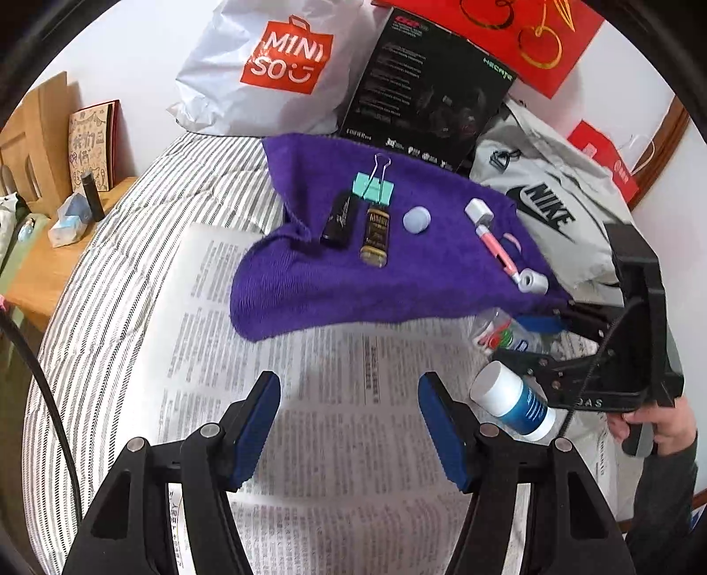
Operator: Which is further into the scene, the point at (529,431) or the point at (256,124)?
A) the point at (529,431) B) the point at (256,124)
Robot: B
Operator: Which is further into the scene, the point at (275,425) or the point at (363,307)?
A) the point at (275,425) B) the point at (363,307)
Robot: B
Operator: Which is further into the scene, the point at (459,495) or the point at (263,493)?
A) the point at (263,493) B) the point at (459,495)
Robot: B
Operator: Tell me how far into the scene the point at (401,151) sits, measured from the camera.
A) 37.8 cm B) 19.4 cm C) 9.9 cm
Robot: A
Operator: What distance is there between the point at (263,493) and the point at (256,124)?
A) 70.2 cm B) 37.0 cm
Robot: B
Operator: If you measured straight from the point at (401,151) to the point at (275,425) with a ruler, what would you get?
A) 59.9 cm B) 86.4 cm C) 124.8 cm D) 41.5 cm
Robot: D
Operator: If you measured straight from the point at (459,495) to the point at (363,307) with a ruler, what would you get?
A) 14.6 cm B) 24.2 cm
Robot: A
